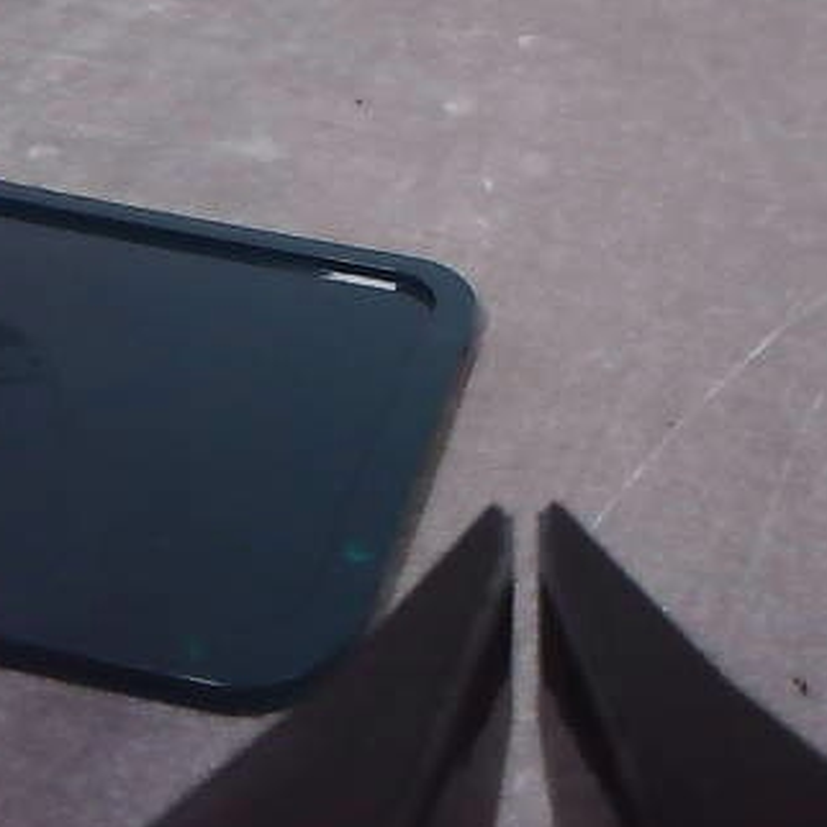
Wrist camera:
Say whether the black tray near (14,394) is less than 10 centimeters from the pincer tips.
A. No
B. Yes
A
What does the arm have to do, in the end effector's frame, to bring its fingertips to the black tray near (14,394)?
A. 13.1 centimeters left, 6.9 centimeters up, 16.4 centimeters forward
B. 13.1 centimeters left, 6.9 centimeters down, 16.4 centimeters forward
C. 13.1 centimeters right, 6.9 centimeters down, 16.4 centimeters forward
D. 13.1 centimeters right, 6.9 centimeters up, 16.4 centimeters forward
B
